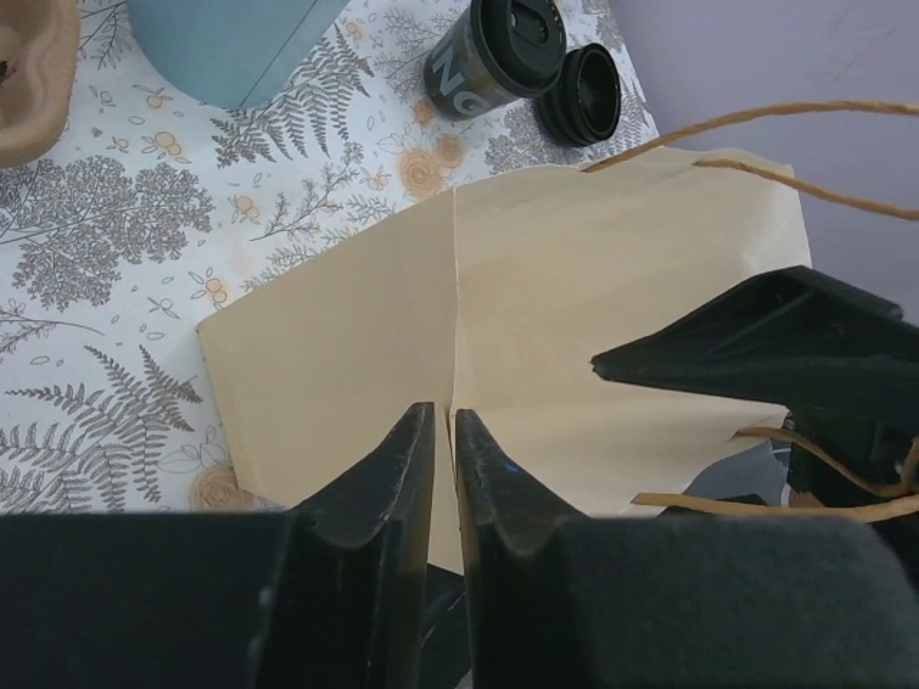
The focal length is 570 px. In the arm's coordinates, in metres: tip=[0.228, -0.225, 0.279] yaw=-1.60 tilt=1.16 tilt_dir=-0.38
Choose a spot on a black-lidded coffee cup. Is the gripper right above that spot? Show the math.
Black-lidded coffee cup: pixel (498, 56)
Where the gripper would land: (194, 428)
Error right in the image ≈ 0.158 m
Error up in the image ≈ 0.266 m
Image right, in the arm's axes = (cos(yaw), sin(yaw)) = (cos(-1.60), sin(-1.60)) = (-0.029, -1.000)
Image up, in the arm's axes = (-sin(yaw), cos(yaw)) = (1.000, -0.029)
Move = error right × image right + error up × image up = 0.158 × (-0.029, -1.000) + 0.266 × (1.000, -0.029) = (0.261, -0.166) m
Goal = tip + move = (0.228, -0.225) + (0.261, -0.166) = (0.489, -0.391) m
Length of the move = √(0.261² + (-0.166)²) = 0.309 m
Lined up (within 0.02 m)? 0.309 ≥ 0.02, so no
